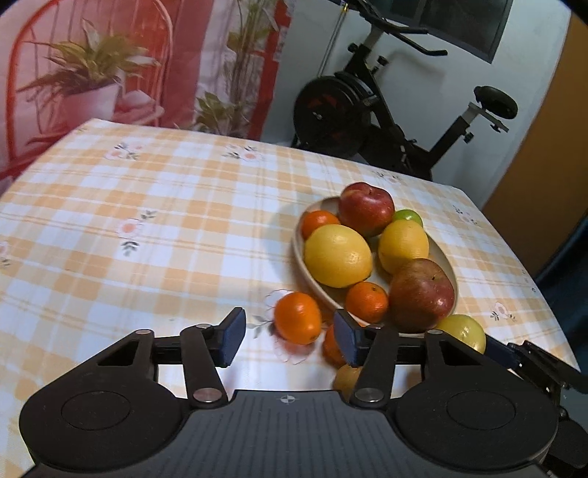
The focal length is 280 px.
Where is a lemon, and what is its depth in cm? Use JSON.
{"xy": [337, 256], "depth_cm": 22.4}
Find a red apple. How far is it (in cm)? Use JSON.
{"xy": [366, 208], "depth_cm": 27.7}
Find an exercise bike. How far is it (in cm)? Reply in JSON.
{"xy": [333, 108], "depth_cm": 124.4}
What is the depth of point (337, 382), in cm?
17.8
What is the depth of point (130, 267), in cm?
21.6
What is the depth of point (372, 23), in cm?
83.2
